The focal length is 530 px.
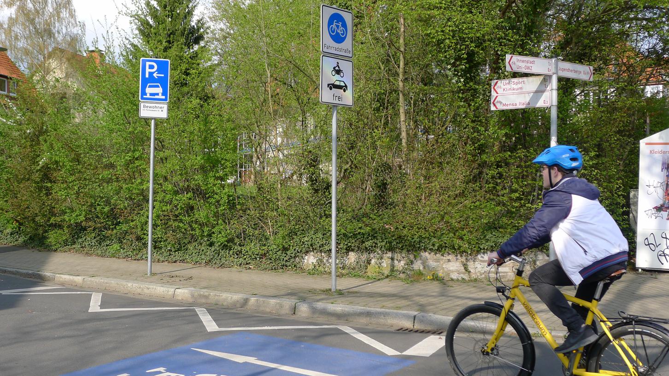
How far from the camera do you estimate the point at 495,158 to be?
31.3 feet

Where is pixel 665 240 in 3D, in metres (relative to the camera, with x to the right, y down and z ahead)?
(5.86, 0.93, 9.41)

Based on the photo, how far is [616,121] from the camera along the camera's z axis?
10219 mm

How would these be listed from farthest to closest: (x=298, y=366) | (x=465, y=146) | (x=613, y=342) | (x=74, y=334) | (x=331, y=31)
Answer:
(x=465, y=146)
(x=331, y=31)
(x=74, y=334)
(x=298, y=366)
(x=613, y=342)

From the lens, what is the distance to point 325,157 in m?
10.5

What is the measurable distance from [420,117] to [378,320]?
4817 mm

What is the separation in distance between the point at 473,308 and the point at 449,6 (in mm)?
7131

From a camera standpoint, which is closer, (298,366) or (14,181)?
(298,366)

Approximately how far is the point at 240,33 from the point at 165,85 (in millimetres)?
2544

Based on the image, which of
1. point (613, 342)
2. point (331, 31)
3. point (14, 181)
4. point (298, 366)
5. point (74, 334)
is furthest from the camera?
point (14, 181)

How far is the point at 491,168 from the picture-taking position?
9.66 m

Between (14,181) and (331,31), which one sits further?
(14,181)

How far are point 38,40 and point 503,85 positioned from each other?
36.1 metres

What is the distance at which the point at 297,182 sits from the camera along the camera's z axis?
35.1 feet

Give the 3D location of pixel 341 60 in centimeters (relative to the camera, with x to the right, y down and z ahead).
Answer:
(11, -192, 800)

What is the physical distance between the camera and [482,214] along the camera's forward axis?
916cm

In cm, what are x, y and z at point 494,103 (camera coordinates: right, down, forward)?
(230, -121, 762)

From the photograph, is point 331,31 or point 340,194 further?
point 340,194

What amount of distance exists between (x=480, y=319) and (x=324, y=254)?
19.7 ft

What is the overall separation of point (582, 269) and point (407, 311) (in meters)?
3.22

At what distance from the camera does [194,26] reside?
20281mm

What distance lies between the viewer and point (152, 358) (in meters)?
5.11

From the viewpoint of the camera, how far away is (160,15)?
769 inches
